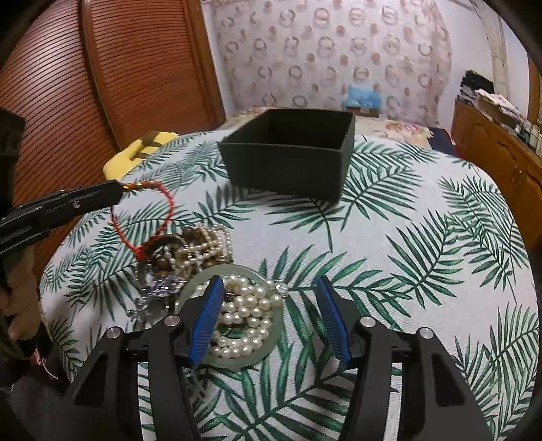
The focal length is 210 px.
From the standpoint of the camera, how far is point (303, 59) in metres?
1.471

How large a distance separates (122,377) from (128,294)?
0.138 metres

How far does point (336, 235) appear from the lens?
0.553 ft

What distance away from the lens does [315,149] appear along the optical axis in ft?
0.528

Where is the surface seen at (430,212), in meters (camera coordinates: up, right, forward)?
(0.017, 0.163, 0.165)

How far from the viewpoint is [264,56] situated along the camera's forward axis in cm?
154.3

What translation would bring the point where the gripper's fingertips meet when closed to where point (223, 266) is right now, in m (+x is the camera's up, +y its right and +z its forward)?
(0.011, -0.033, 0.012)

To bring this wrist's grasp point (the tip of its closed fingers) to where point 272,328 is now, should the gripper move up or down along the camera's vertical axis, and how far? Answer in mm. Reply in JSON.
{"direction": "down", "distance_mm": 24}

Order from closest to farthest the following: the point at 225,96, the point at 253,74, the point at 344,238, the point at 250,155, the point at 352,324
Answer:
the point at 352,324 < the point at 344,238 < the point at 250,155 < the point at 253,74 < the point at 225,96

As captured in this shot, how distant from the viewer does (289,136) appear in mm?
283

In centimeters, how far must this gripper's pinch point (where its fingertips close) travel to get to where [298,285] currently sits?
2.4

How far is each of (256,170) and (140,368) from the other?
0.682 feet

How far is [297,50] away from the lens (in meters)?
1.409

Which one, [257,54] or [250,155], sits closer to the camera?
[250,155]

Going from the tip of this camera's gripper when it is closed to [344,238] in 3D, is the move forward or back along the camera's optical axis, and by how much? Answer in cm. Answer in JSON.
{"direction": "forward", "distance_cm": 3.6}

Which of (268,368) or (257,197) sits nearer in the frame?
(268,368)

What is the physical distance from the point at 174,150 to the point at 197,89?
1.026 meters

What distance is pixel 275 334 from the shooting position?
4.58 inches

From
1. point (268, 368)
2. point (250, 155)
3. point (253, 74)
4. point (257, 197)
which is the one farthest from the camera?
point (253, 74)

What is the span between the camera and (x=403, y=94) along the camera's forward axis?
4.353 feet

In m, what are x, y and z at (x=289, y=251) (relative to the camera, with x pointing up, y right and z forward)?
(-0.018, 0.015, 0.165)

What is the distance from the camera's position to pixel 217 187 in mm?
247

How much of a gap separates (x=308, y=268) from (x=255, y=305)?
0.168 feet

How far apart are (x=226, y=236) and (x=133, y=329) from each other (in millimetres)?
120

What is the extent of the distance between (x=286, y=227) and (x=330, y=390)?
13.4 centimetres

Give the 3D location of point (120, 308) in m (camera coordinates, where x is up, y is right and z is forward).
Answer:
(-0.073, -0.138, 0.147)

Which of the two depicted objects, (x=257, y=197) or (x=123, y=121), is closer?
(x=257, y=197)
